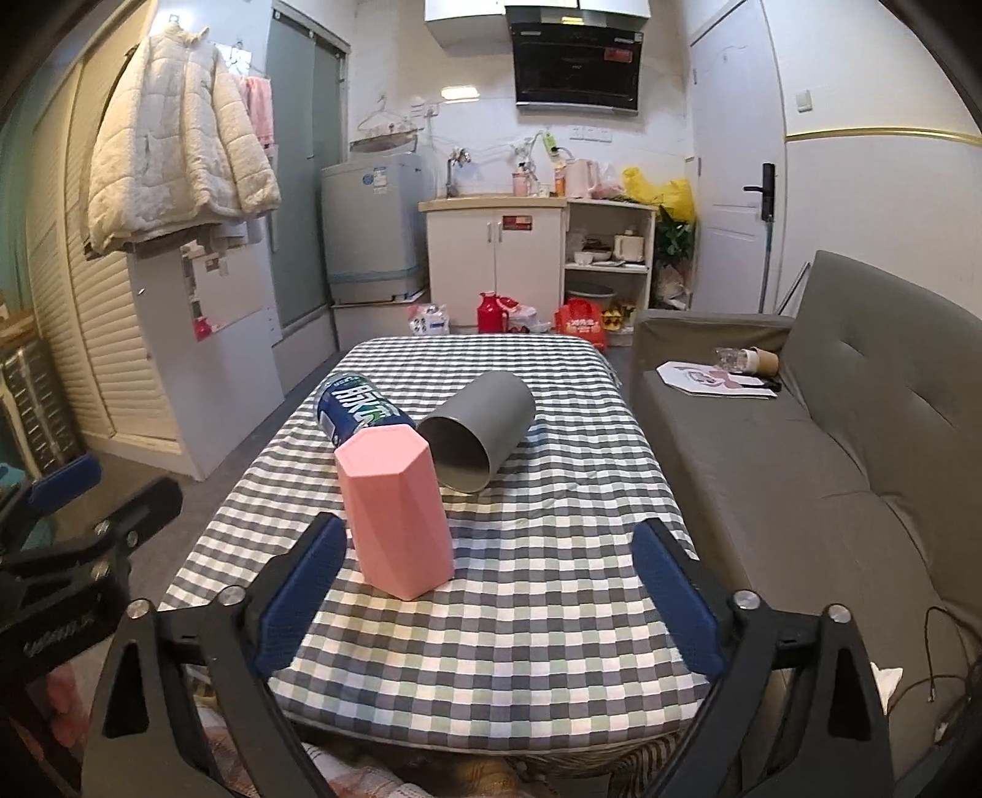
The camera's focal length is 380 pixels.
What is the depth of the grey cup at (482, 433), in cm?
29.5
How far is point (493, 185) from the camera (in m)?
1.98
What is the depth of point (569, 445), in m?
0.35
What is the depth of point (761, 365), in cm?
92.3
